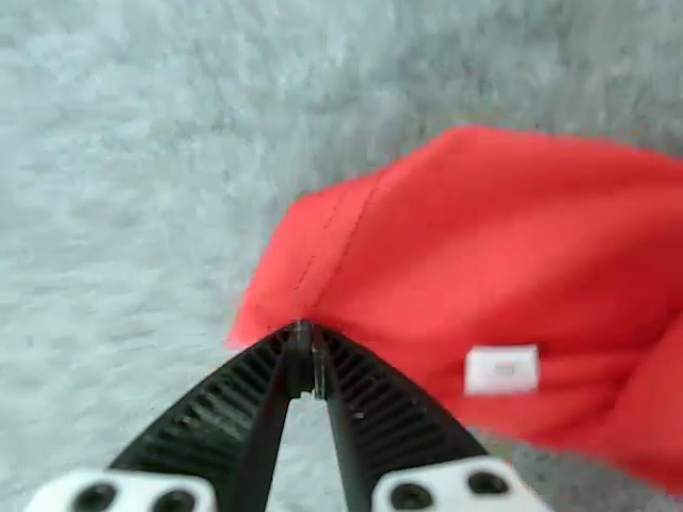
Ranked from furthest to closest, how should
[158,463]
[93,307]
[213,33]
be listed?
[93,307]
[213,33]
[158,463]

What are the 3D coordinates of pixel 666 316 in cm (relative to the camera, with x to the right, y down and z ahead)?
(8.9, 1.7, 12.9)

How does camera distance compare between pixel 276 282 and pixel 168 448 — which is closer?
pixel 168 448

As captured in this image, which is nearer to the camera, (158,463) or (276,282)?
(158,463)

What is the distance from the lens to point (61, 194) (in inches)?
5.04

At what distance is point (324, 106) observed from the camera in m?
0.120

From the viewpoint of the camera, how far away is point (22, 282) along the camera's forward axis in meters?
0.136

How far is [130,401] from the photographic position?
0.485 ft

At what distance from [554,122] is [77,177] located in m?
0.121

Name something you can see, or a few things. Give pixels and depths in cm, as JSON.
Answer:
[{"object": "white label", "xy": [503, 369], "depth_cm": 13.3}]

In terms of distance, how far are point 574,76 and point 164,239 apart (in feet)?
0.365

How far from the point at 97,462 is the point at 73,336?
0.045 m

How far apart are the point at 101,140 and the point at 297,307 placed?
0.066 meters

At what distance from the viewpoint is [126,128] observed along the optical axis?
4.81 inches

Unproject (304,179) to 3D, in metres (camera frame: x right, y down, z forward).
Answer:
(-0.007, -0.019, 0.126)

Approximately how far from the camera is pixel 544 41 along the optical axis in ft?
0.375

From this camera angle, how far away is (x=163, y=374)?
145mm

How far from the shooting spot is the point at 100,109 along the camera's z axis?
12.1 cm
